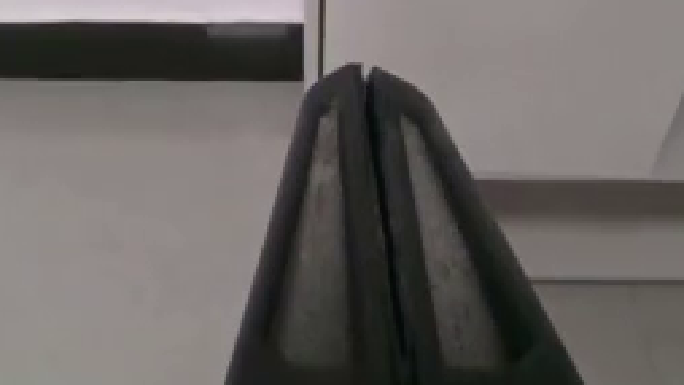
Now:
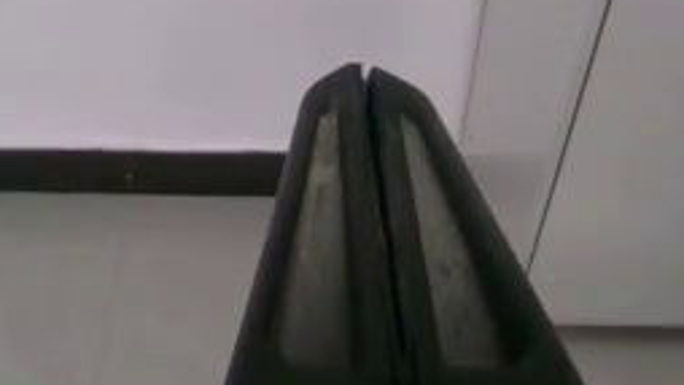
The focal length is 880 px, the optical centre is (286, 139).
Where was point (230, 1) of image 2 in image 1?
out of view
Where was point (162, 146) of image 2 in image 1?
out of view
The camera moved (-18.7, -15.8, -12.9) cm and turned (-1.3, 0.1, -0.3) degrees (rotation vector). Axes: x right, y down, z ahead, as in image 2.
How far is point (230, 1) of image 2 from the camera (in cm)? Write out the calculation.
Same point in image 1: out of view, so can't triangulate
Estimated depth: about 90.2 cm
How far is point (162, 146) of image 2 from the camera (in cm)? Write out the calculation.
Same point in image 1: out of view, so can't triangulate
Estimated depth: about 104.2 cm
